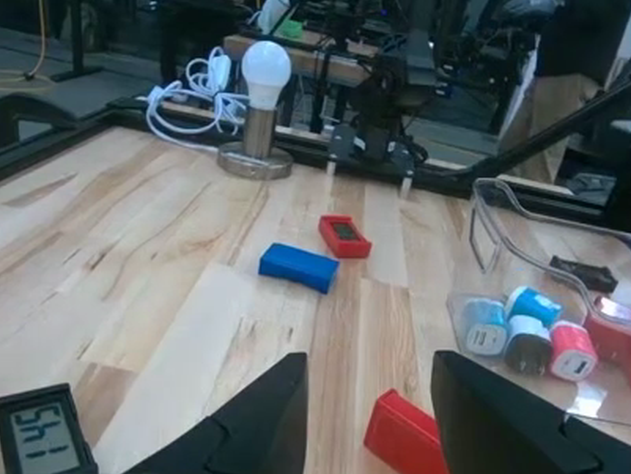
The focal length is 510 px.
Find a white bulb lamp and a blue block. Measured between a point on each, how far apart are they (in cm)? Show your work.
White bulb lamp: pixel (249, 159), depth: about 65.0 cm
Blue block: pixel (290, 263), depth: about 43.3 cm
Gap in the image plane: about 15.8 cm
Depth gap = 65.0 - 43.3 = 21.7 cm
Straight-line distance = sqrt(gap in the image plane^2 + depth gap^2) = sqrt(15.8^2 + 21.7^2) = 26.8 cm
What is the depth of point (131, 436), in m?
0.266
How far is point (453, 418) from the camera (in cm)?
9.2
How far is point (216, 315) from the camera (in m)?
0.375
